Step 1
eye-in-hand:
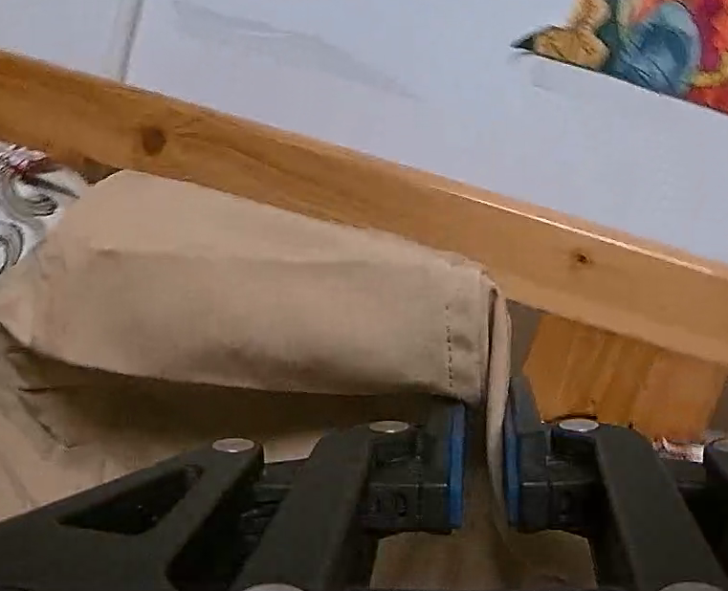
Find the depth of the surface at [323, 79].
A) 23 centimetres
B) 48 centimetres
B
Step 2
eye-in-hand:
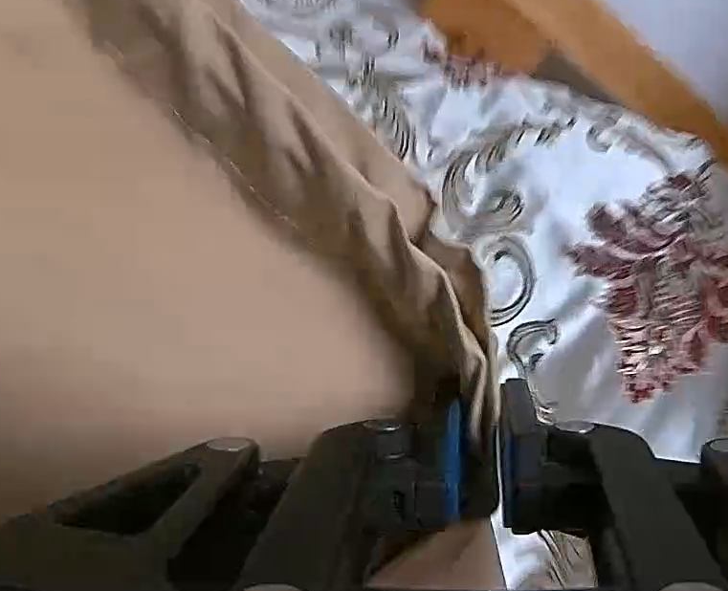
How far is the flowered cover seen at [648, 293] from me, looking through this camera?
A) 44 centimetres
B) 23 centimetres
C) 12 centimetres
A
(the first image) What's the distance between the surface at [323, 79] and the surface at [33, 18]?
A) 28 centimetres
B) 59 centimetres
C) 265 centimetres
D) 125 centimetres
A
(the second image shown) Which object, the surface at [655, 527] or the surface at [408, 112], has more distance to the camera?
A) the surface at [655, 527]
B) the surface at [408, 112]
B
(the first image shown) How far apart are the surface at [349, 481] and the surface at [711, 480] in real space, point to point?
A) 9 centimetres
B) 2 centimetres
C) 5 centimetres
C
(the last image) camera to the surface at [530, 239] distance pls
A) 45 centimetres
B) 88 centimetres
A
